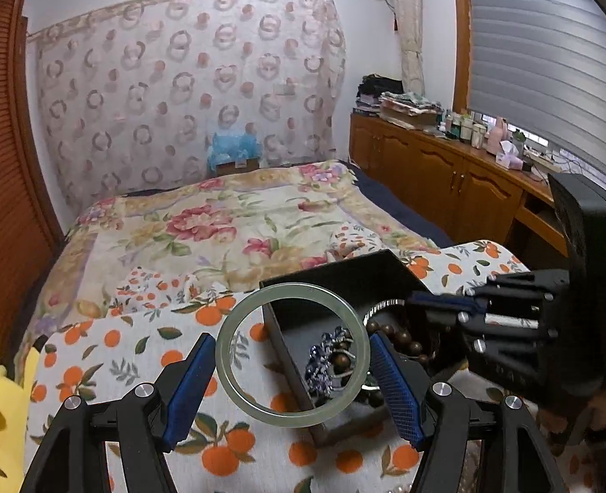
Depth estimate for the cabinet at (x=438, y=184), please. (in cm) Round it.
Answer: Approximately 142 cm.
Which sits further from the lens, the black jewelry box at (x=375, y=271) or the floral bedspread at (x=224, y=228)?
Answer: The more distant is the floral bedspread.
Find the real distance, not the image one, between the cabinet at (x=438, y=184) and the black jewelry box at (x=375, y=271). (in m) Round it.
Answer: My estimate is 1.44 m.
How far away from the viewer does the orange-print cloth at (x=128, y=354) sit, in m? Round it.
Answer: Roughly 0.20 m from the viewpoint.
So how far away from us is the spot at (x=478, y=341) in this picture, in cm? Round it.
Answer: Maybe 12 cm.
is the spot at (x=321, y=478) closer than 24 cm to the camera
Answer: Yes
